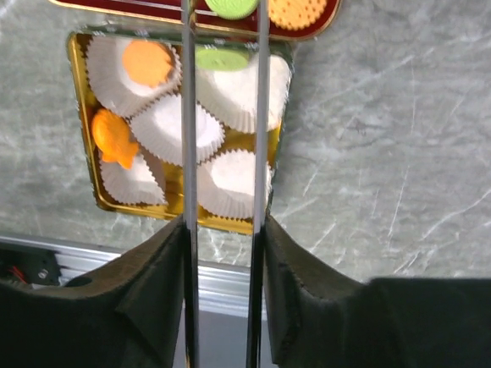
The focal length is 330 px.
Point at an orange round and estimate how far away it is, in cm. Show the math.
Pixel: (296, 1)
Opposite edges: (268, 4), (326, 4)
Span in the image = 326 - 268 = 58 px
Real span: about 4.2 cm
Distance from the camera = focal length * real span / span in the image = 330 * 4.2 / 58 = 23.9 cm
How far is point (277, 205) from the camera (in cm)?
36.2
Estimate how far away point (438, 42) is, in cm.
25.6
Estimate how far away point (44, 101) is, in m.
0.34
